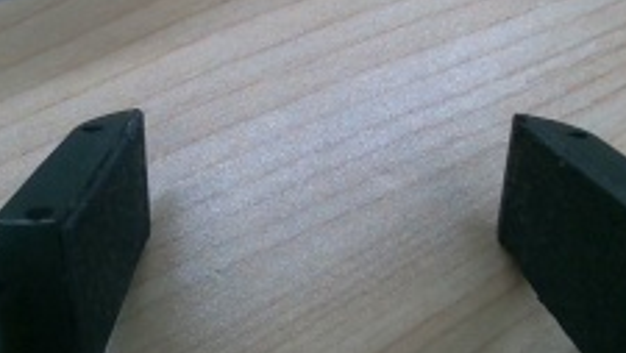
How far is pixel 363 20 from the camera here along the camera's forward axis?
0.128m

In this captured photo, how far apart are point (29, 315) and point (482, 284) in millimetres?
72

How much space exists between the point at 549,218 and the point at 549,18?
2.58 inches

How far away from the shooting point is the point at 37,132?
0.111m

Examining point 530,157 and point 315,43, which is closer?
point 530,157

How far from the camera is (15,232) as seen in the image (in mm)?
61

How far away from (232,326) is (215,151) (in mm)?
32

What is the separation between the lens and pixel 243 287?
103mm

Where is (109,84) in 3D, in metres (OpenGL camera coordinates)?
(-0.041, 0.018, -0.117)

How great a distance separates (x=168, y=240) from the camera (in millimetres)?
105

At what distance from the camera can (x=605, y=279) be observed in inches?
2.92

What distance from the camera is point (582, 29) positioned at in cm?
13.1

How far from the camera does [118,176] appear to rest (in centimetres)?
7.7

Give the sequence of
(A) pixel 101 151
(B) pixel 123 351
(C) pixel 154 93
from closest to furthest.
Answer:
(A) pixel 101 151 < (B) pixel 123 351 < (C) pixel 154 93

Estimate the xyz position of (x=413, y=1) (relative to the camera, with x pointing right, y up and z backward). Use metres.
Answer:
(0.022, 0.038, -0.131)

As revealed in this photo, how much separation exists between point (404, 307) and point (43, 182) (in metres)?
0.062

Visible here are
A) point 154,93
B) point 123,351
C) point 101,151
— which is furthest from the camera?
point 154,93

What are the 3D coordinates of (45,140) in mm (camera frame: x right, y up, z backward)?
(-51, 7, -111)

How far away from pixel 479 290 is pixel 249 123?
51mm

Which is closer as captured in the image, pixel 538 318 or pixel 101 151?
pixel 101 151

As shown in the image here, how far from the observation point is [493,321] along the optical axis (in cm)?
10.4

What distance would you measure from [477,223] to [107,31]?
0.083 meters

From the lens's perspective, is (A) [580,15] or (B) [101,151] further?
(A) [580,15]
